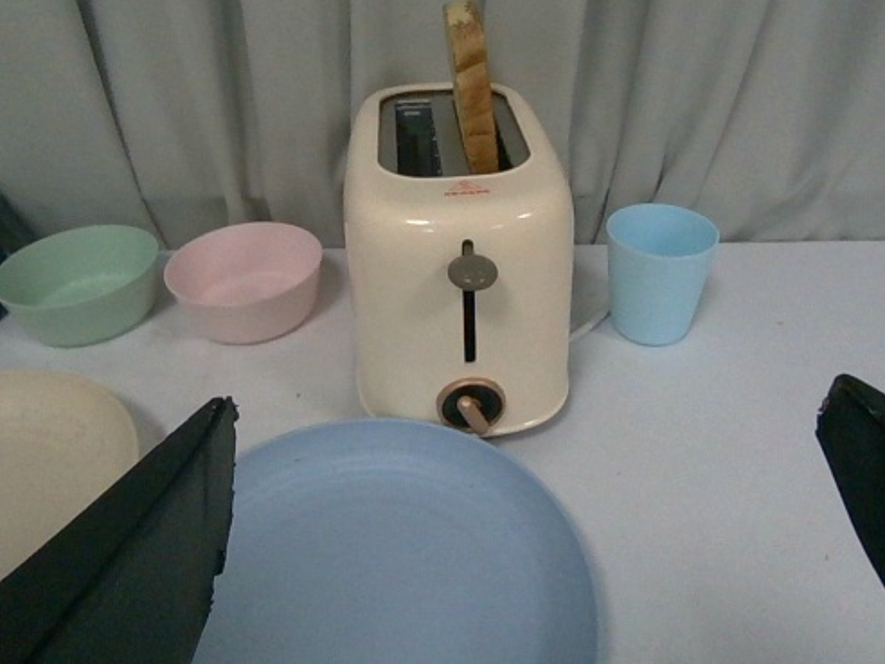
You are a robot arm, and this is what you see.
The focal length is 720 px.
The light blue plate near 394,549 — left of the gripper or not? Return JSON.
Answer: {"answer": true}
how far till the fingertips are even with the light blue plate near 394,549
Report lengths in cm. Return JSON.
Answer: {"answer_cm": 16.2}
